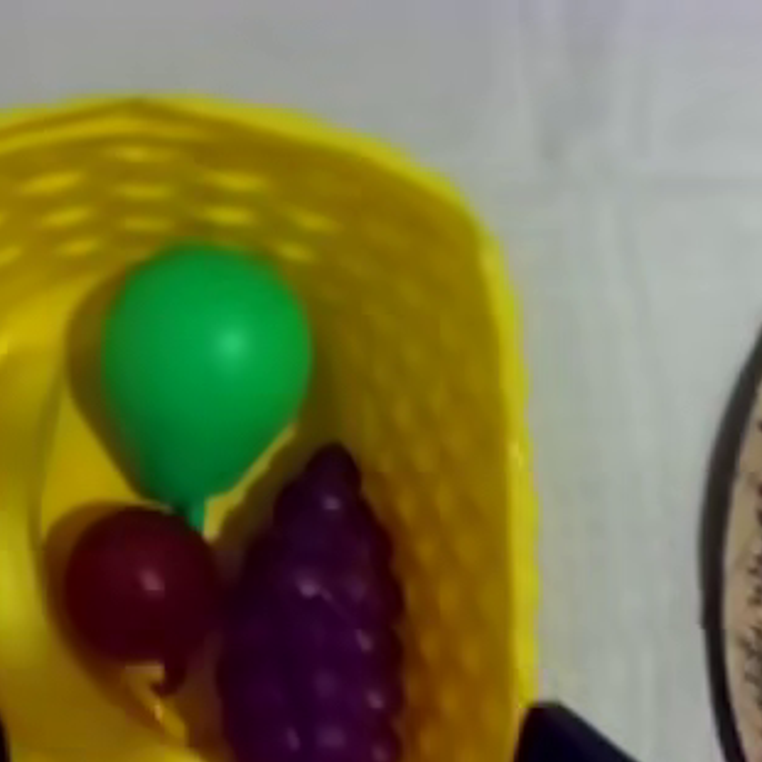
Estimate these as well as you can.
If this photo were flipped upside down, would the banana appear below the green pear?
no
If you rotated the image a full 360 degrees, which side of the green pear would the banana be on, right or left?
left
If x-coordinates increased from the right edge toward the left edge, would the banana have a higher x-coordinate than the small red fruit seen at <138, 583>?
yes
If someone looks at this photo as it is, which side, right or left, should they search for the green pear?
left
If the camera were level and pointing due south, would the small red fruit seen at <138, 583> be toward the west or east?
east
